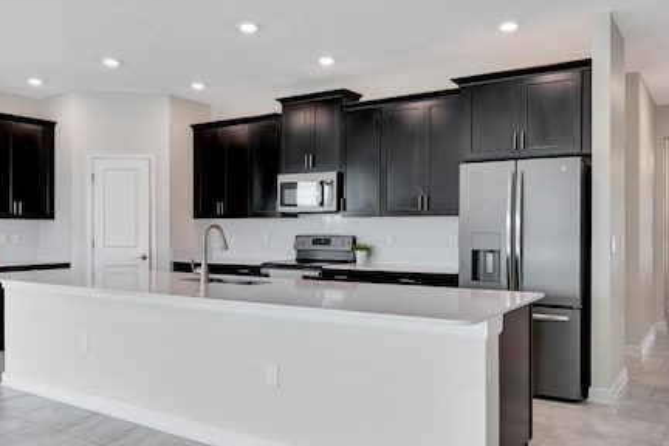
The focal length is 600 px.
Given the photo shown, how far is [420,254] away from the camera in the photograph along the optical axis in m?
5.67

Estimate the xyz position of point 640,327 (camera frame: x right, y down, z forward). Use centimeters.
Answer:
(292, 100, 568)

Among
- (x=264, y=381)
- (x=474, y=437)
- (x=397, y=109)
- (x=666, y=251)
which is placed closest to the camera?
(x=474, y=437)

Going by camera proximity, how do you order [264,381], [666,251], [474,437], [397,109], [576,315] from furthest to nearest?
[666,251], [397,109], [576,315], [264,381], [474,437]

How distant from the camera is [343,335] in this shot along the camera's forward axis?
9.29ft

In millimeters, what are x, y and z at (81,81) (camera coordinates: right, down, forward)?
(-2523, -1410, 5968)

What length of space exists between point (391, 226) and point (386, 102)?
47.2 inches

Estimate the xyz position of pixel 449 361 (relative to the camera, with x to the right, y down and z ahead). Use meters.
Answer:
(0.49, 0.59, 2.55)

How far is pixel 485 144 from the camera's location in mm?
4614

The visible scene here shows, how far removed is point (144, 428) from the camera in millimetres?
3554

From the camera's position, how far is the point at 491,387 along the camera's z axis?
8.26 feet

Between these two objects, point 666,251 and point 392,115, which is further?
point 666,251

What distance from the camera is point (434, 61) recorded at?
5.27 metres

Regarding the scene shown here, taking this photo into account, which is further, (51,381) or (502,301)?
(51,381)

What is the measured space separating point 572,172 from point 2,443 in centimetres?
386

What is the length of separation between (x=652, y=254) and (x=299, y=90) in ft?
14.4

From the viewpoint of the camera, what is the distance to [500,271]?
14.2 ft

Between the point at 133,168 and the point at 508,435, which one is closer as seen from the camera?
the point at 508,435

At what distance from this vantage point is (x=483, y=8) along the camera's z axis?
3.93m

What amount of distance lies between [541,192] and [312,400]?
2240 millimetres

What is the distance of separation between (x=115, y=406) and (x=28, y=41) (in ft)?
9.54

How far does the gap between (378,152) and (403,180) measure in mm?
368

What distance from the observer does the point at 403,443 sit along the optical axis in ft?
8.74
